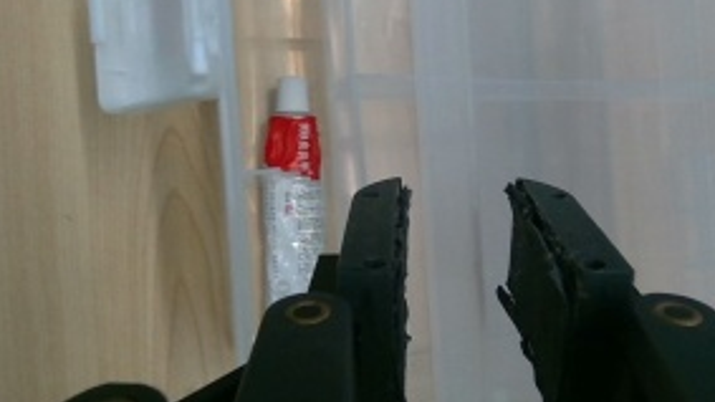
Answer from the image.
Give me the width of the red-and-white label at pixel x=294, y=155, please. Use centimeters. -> Roughly 2.3 cm.
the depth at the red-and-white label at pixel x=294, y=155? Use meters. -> Roughly 0.246 m.
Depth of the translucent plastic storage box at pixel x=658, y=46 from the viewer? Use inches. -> Roughly 11.4 in.
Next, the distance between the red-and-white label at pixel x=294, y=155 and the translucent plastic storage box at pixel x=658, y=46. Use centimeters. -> Roughly 19.8 cm.
